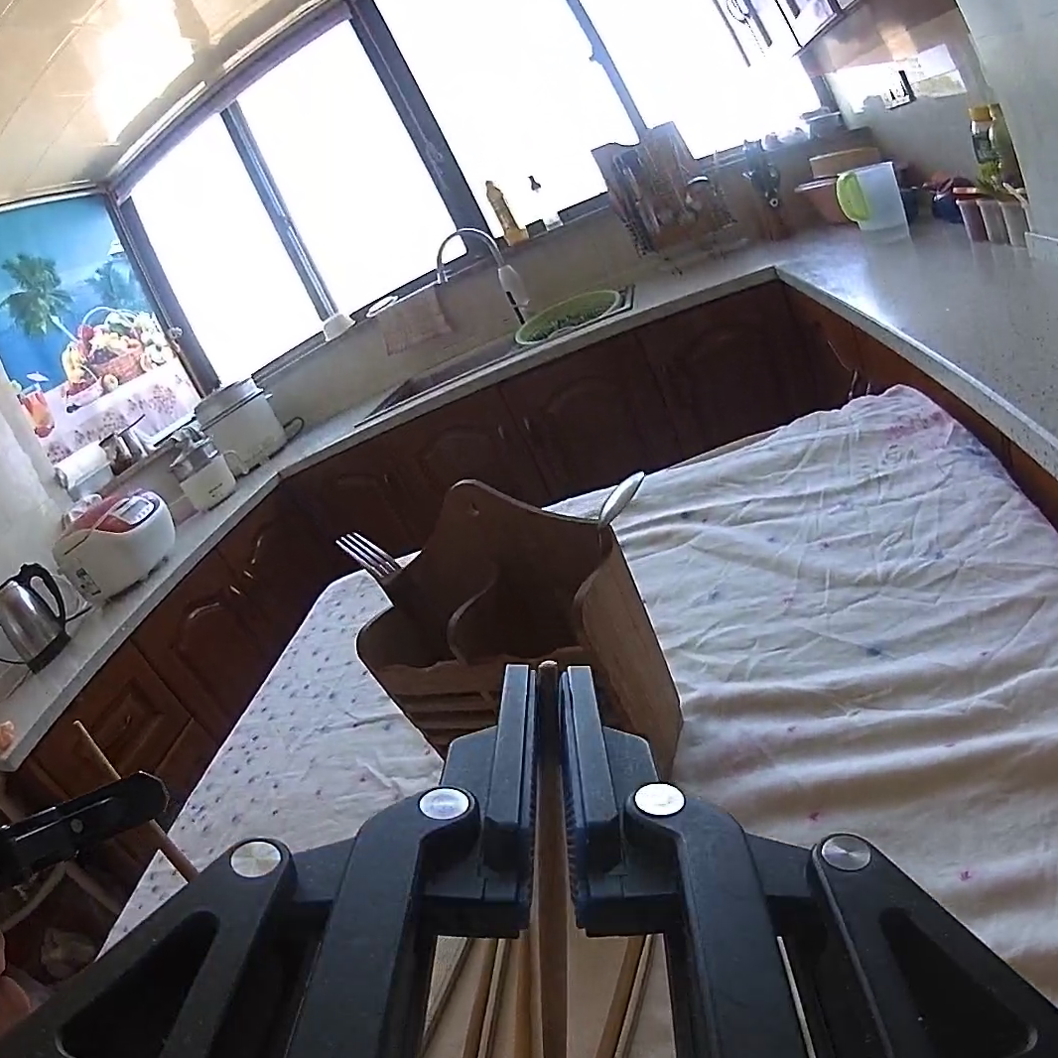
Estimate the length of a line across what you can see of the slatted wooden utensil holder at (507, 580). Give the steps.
Physical size: about 16.0 cm
Edges: (385, 611), (654, 633)
Size in the image = sqrt((654 - 385)^2 + (633 - 611)^2) = 270 px
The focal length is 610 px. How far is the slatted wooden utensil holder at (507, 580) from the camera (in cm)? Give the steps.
Depth = focal length * physical size / size in the image = 610 * 16.0 / 270 = 36.1 cm
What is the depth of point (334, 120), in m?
1.79
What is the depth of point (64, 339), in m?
1.64
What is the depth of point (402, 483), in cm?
160.5
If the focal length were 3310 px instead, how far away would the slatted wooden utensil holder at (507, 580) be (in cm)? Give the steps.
Depth = focal length * physical size / size in the image = 3310 * 16.0 / 270 = 196.1 cm
